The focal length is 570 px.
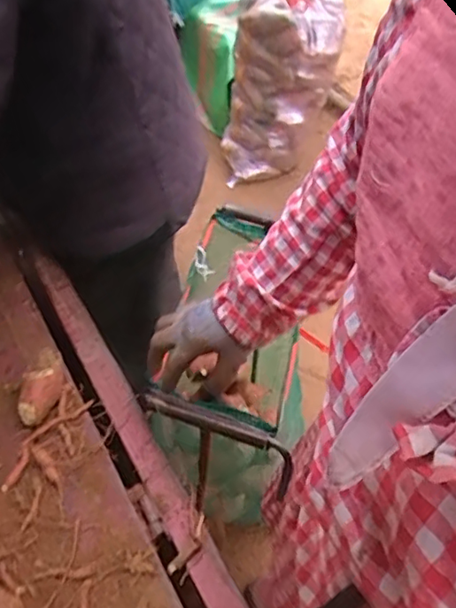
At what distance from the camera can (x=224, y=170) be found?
6.971 feet

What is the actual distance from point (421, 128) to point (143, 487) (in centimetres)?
51.4

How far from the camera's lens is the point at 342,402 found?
1.063 feet

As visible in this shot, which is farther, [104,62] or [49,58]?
[104,62]

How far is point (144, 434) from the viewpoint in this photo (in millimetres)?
701

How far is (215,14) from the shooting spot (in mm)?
2120

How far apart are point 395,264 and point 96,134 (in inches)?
18.78

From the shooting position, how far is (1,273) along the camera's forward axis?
2.592 feet

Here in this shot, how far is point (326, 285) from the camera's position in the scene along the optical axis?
0.577 meters

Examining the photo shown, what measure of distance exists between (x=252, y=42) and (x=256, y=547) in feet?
4.546

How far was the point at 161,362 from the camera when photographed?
668 millimetres

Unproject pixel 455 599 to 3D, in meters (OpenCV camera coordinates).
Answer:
(0.094, 0.122, 0.242)

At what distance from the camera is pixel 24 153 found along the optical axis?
61.9cm

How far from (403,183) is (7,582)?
53.5 cm

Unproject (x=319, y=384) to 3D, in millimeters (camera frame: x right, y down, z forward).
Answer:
(242, 214, 1539)

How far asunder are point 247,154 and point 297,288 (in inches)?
56.80

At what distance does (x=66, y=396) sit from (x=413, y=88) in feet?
1.797

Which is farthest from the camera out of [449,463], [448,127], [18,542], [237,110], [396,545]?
[237,110]

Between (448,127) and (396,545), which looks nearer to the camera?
(448,127)

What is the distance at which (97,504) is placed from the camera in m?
0.618

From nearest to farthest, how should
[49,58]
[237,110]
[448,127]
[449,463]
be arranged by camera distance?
[449,463] < [448,127] < [49,58] < [237,110]

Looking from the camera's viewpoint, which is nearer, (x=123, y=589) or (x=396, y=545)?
(x=396, y=545)

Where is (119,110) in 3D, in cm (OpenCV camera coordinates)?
(-12.3, -22.1, 64.3)
